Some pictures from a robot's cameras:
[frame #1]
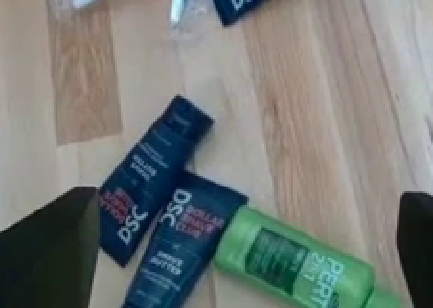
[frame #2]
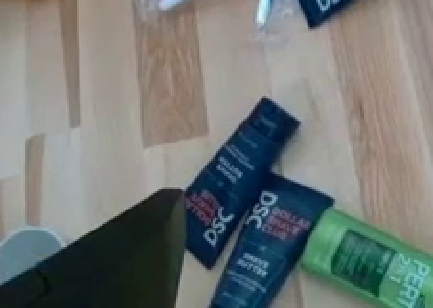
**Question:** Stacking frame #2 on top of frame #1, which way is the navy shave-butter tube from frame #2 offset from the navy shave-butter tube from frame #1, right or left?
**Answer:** right

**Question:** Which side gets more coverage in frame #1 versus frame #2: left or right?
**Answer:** right

